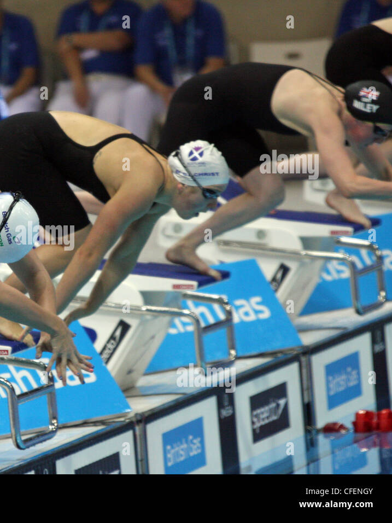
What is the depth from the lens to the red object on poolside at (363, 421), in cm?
896.1
